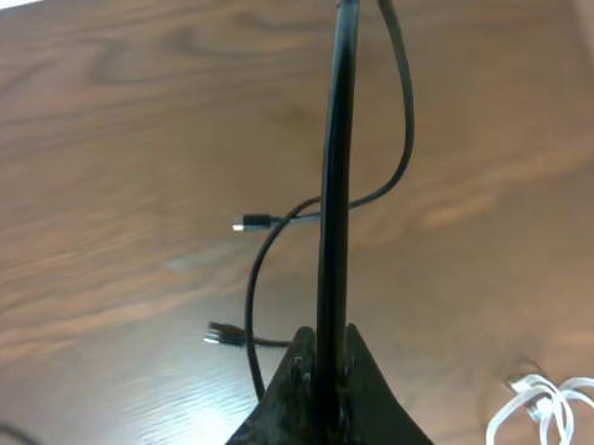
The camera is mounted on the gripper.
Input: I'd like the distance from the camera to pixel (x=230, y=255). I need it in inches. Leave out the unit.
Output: 16.8
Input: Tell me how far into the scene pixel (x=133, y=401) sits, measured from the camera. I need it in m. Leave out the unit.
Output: 0.411
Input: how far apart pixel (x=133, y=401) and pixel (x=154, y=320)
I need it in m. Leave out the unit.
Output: 0.082
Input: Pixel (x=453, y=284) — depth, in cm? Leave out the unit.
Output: 43.6
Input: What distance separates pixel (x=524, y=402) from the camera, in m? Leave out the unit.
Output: 0.430
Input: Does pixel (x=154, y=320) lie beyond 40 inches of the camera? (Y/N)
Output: N
